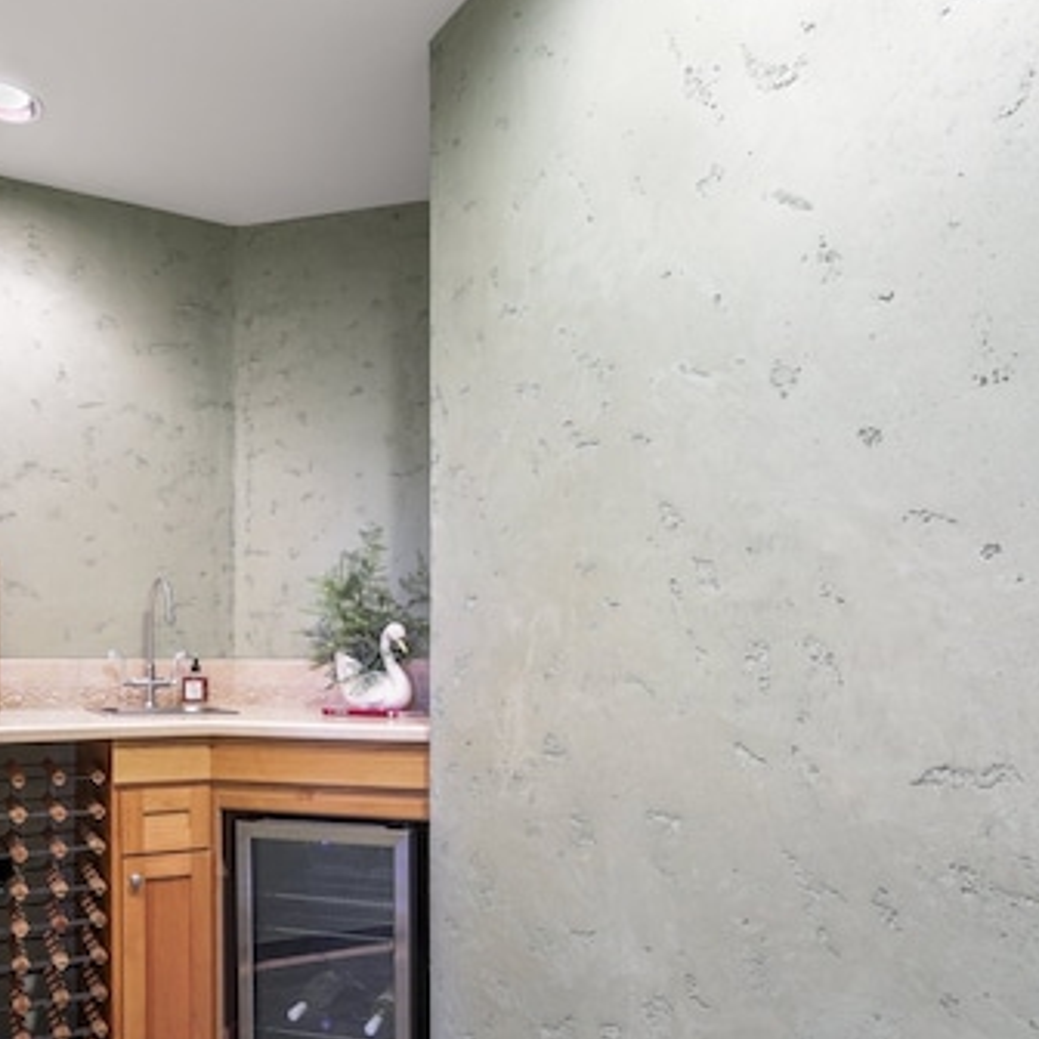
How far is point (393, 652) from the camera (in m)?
2.78
